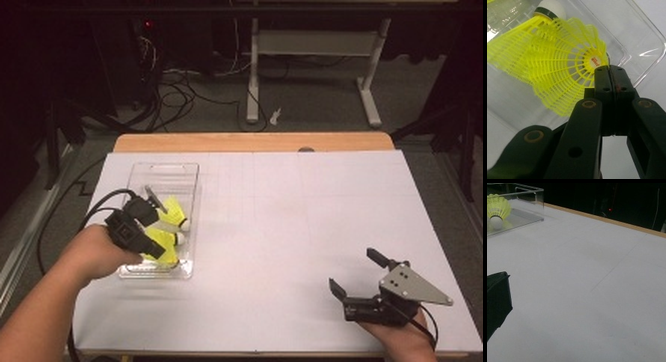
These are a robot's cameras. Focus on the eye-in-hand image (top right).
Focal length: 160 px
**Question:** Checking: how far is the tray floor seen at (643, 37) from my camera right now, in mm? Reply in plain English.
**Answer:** The tray floor seen at (643, 37) appears at a camera distance of 180 mm.

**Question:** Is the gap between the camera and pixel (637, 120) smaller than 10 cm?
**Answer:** Yep.

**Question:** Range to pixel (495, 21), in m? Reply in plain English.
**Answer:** The range from the camera to pixel (495, 21) is 0.173 m.

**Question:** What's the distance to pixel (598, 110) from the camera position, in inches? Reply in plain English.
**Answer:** The distance from the camera to pixel (598, 110) is 3.0 in.

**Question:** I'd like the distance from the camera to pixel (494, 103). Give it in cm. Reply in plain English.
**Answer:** In this image, the depth of pixel (494, 103) is roughly 18.4 cm.

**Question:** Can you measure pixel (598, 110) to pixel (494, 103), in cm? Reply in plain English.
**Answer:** The 3D distance between pixel (598, 110) and pixel (494, 103) comes to 14.4 cm.

